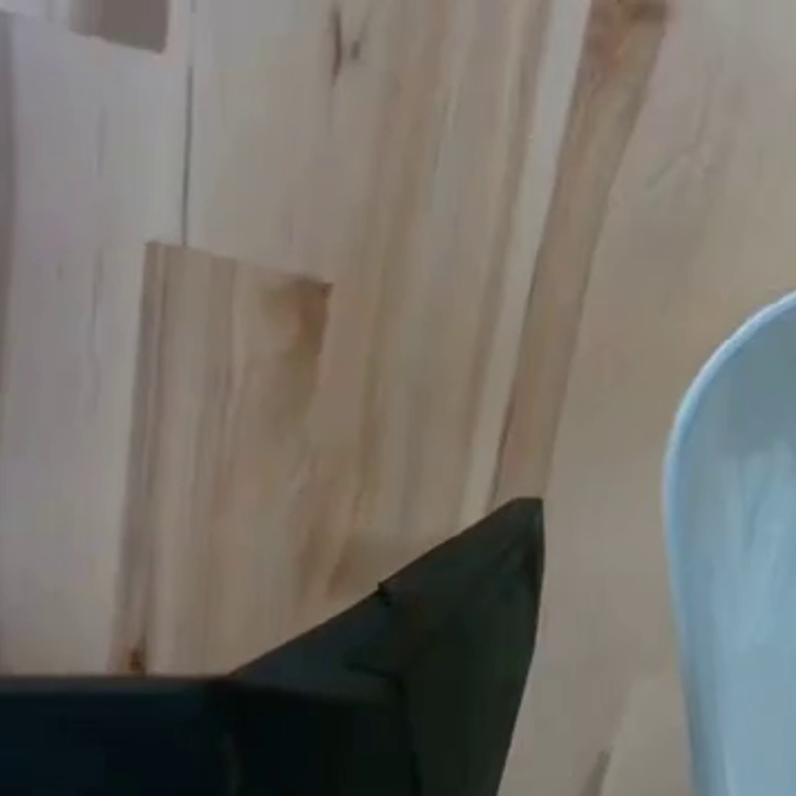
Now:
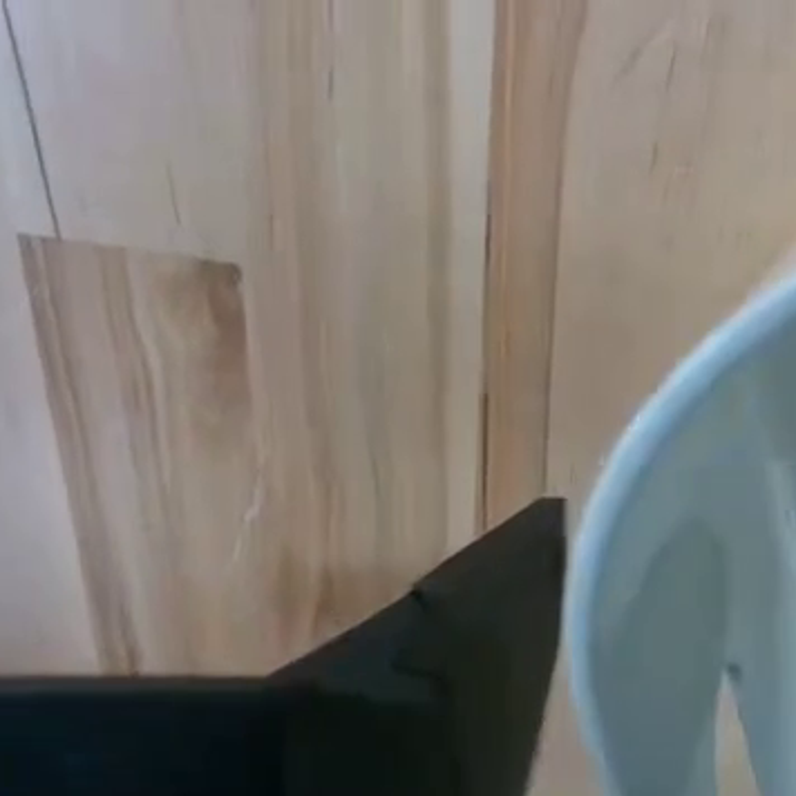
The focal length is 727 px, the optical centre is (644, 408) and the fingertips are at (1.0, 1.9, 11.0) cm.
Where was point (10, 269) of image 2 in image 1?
[132, 269]
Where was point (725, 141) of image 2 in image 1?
[713, 242]
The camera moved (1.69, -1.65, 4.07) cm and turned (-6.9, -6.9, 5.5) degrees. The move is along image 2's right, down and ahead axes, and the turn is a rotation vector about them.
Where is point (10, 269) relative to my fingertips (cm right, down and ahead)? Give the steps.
Same point in image 1: (132, 269)
Lens distortion: small
Corrected for the turn = (132, 269) rotated by (6.9, 6.9, -5.5) degrees = (228, 234)
Disparity in x = 228 - 10 = 218 px
Pixels from centre = 228 - 644 = -416 px
Depth = (focal length × move right - pixels from centre × move ahead) / disparity = (727 × 1.69 - (-416) × 4.07) / 218 = (1228.63 - (-1693.12)) / 218 = 2921.75 / 218 = 13.4 cm
Right of the camera ≈ -11.9 cm
Down from the camera ≈ -2.6 cm
Offset = (right, down, depth) - fingertips = (-11.9, -2.6, 13.4) - (1.0, 1.9, 11.0) = (-12.9, -4.5, 2.4) cm
Would closing now pinch that exact spot? no
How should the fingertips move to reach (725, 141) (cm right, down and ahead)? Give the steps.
Same point in image 1: (713, 242)
Lens distortion: small
Corrected for the turn = (713, 242) rotated by (6.9, 6.9, -5.5) degrees = (785, 132)
Disparity in x = 785 - 725 = 60 px
Pixels from centre = 785 - 644 = 141 px
Depth = (focal length × move right - pixels from centre × move ahead) / disparity = (727 × 1.69 - 141 × 4.07) / 60 = (1228.63 - 573.87) / 60 = 654.76 / 60 = 10.9 cm
Right of the camera = (x - centre x) × depth / focal length = (725 - 644) × 10.9 / 727 = 1.2 cm
Down from the camera = (y - centre y) × depth / focal length = (141 - 408) × 10.9 / 727 = -4.0 cm
Offset = (right, down, depth) - fingertips = (1.2, -4.0, 10.9) - (1.0, 1.9, 11.0) = (0.2, -5.9, -0.1) cm
Would closing now pinch that exact spot? no
